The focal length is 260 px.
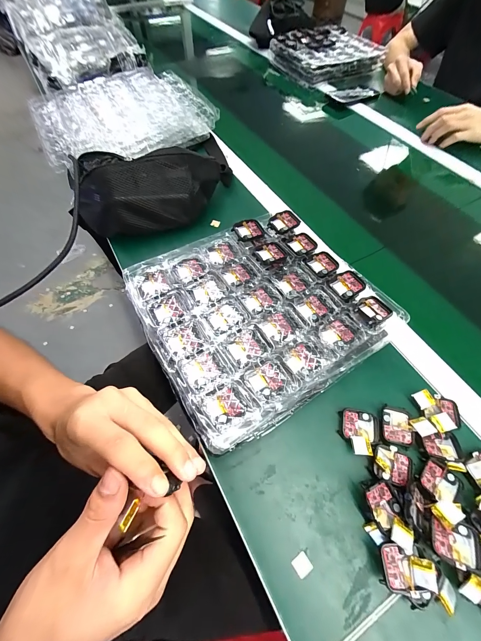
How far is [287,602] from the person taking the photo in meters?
0.25

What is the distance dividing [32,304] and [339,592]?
1448mm

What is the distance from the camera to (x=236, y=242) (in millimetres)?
400

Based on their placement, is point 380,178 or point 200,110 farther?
point 380,178

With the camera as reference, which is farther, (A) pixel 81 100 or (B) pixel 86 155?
(A) pixel 81 100

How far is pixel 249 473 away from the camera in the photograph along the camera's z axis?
304 millimetres

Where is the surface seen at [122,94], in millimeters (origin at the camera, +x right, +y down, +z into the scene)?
(-261, -499, 578)

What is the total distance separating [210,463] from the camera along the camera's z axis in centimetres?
30.7

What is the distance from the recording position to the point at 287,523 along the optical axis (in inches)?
10.98

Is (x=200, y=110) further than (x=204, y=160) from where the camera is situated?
Yes

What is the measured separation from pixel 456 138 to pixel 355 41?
1.716ft

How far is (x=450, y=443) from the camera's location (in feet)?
1.02

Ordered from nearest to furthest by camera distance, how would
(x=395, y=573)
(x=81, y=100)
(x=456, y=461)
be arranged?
1. (x=395, y=573)
2. (x=456, y=461)
3. (x=81, y=100)

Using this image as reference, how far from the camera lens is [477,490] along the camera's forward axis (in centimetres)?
28.5

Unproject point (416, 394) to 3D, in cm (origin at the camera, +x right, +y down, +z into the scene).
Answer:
(22.2, 9.4, 33.1)

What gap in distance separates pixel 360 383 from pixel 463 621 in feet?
0.76

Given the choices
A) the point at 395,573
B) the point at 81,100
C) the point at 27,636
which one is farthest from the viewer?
the point at 81,100

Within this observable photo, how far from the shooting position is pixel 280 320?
0.34 meters

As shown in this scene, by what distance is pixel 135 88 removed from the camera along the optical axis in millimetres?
588

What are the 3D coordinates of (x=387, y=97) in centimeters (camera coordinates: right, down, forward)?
(43.4, -65.8, 77.2)

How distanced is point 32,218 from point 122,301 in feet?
2.91

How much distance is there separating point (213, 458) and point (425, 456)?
24.4 centimetres

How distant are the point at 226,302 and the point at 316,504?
0.26 meters
